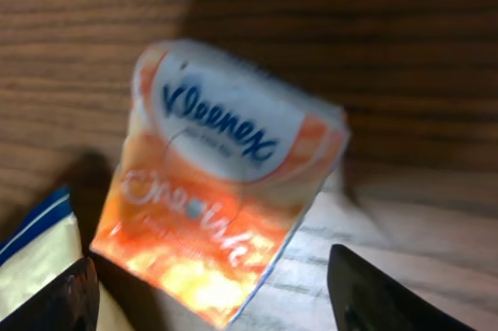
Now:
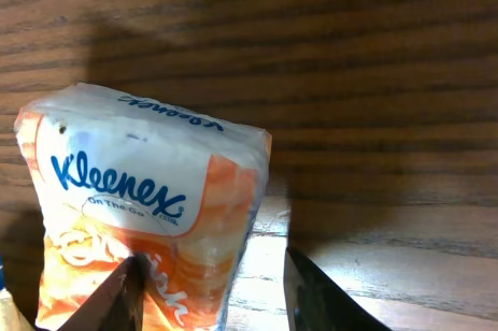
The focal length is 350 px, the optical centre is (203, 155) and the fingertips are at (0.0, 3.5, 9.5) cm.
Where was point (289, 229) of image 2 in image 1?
[337, 185]
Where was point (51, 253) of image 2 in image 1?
[119, 185]
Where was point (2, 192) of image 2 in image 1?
[67, 136]
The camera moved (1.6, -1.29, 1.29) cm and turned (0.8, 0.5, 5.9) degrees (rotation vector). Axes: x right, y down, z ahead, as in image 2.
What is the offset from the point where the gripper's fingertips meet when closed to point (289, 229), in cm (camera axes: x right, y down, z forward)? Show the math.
In image 1: (337, 185)
Lens distortion: small
Without the rotation = (337, 185) rotated by (-0.8, -0.5, -5.9) degrees = (336, 176)
Shift in y = 176 - 229 = -53 px
Pixels from centre = 176 - 155 = 21 px
Depth = (focal length * move down - pixels from centre * move ahead) / shift = (350 * (-1.29) - 21 * 1.29) / (-53) = (-451.5 - 27.09) / (-53) = -478.59 / (-53) = 9.0 cm
Right of the camera = (x - centre x) * depth / focal length = (289 - 203) * 9.0 / 350 = 2.2 cm
Down from the camera = (y - centre y) * depth / focal length = (229 - 155) * 9.0 / 350 = 1.9 cm
Offset = (right, down, depth) - fingertips = (2.2, 1.9, 9.0) - (0.0, 3.5, 9.5) = (2.2, -1.6, -0.5) cm
Would closing now pinch that exact spot? maybe
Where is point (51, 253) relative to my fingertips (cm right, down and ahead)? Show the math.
In image 1: (119, 185)
Lens distortion: small
Without the rotation = (119, 185) rotated by (-0.8, -0.5, -5.9) degrees = (119, 199)
Shift in x = 119 - 51 = 68 px
Pixels from centre = 119 - 203 = -84 px
Depth = (focal length * move right - pixels from centre * move ahead) / shift = (350 * 1.6 - (-84) * 1.29) / 68 = (560 - (-108.36)) / 68 = 668.36 / 68 = 9.8 cm
Right of the camera = (x - centre x) * depth / focal length = (51 - 203) * 9.8 / 350 = -4.3 cm
Down from the camera = (y - centre y) * depth / focal length = (253 - 155) * 9.8 / 350 = 2.7 cm
Offset = (right, down, depth) - fingertips = (-4.3, 2.7, 9.8) - (0.0, 3.5, 9.5) = (-4.3, -0.8, 0.3) cm
Would closing now pinch that exact spot? maybe
